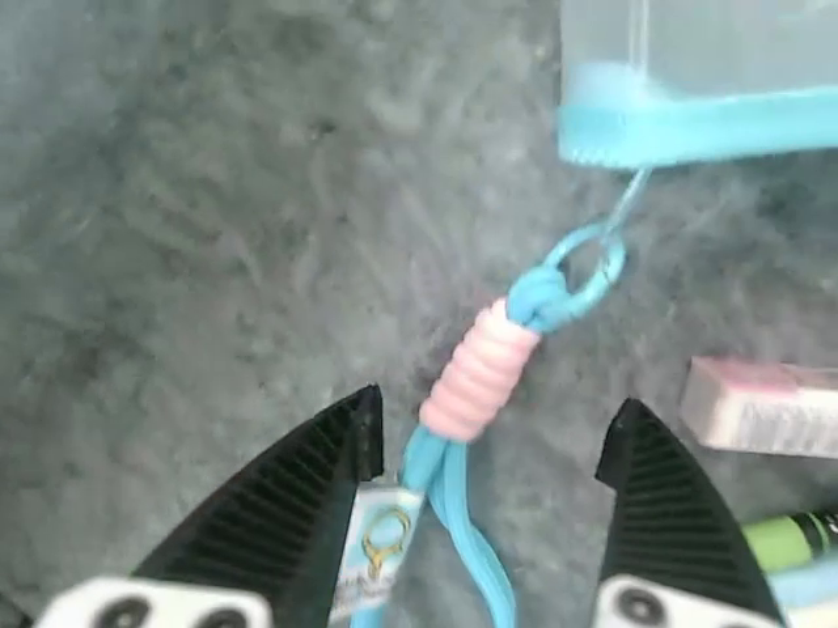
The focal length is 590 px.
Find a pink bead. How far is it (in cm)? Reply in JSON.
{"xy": [481, 370], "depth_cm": 13.6}
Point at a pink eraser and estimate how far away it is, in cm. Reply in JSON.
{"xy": [766, 407], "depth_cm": 13.3}
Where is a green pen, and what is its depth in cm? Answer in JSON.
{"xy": [792, 537], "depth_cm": 15.0}
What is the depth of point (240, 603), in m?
0.072
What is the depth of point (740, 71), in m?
0.120
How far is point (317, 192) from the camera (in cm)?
12.9
